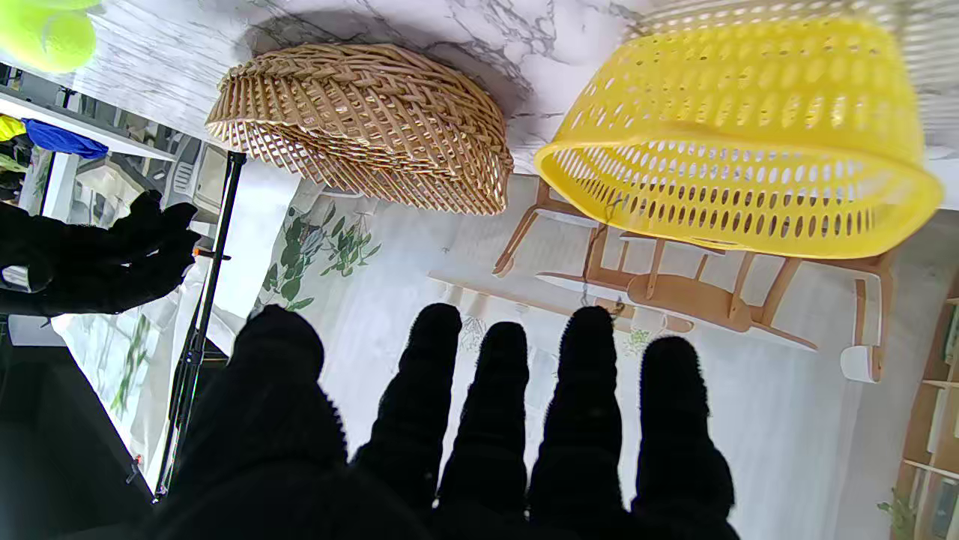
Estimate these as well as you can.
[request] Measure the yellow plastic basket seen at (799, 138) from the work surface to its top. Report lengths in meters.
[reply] It's 0.071 meters tall.
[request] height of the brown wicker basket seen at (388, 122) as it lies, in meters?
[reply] Its top is 0.073 meters up.
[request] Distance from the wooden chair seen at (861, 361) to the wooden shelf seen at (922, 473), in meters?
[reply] Just about 0.153 meters.
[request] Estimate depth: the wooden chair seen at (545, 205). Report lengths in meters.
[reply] I'd say 0.772 meters.
